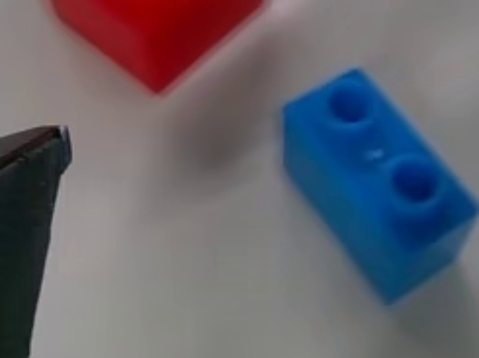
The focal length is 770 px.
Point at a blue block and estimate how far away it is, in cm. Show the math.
Location: (382, 184)
Opposite edges: (309, 91), (442, 268)
Apparent span = √((442 - 309)² + (268 - 91)²) = 221 px
Physical span ≈ 3.6 cm
Depth = focal length × physical span / apparent span = 770 × 3.6 / 221 = 12.5 cm
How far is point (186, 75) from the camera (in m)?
0.153
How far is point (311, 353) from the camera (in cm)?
12.3
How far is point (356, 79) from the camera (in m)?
0.128
